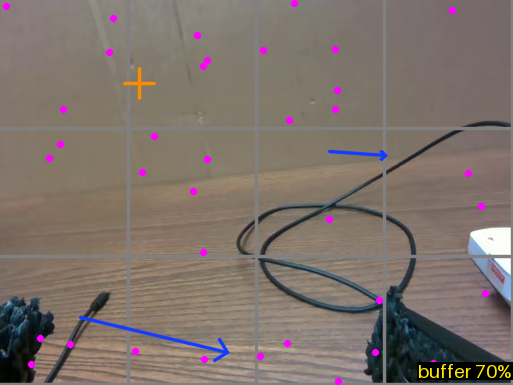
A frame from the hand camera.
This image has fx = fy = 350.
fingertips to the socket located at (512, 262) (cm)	29.0
